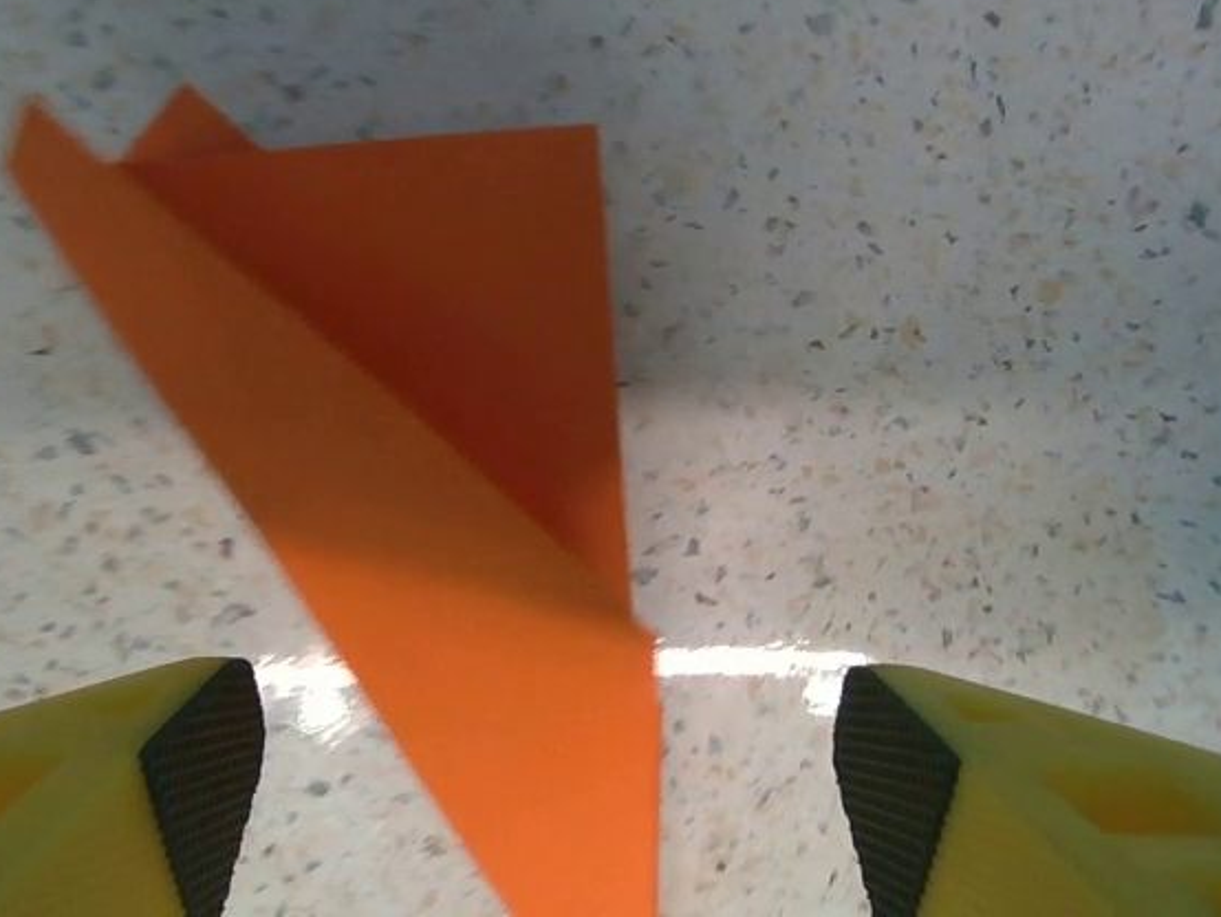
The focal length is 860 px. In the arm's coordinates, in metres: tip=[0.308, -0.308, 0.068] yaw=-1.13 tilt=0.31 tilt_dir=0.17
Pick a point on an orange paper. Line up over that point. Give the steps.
Orange paper: pixel (371, 320)
Going straight down, the gripper lands at: (526, 557)
Gap right in the picture: about -0.024 m
Gap up in the picture: about 0.037 m
Picture right, in the arm's axes = (cos(yaw), sin(yaw)) = (cos(-1.13), sin(-1.13)) = (0.427, -0.904)
Picture up, in the arm's axes = (-sin(yaw), cos(yaw)) = (0.904, 0.427)
Move = gap right * picture right + gap up * picture up = -0.024 * (0.427, -0.904) + 0.037 * (0.904, 0.427) = (0.023, 0.037) m
Goal = tip + move = (0.308, -0.308) + (0.023, 0.037) = (0.331, -0.271) m
Length of the move = sqrt(0.023^2 + 0.037^2) = 0.044 m
Lined up already (within 0.02 m)? 0.044 >= 0.02, so no
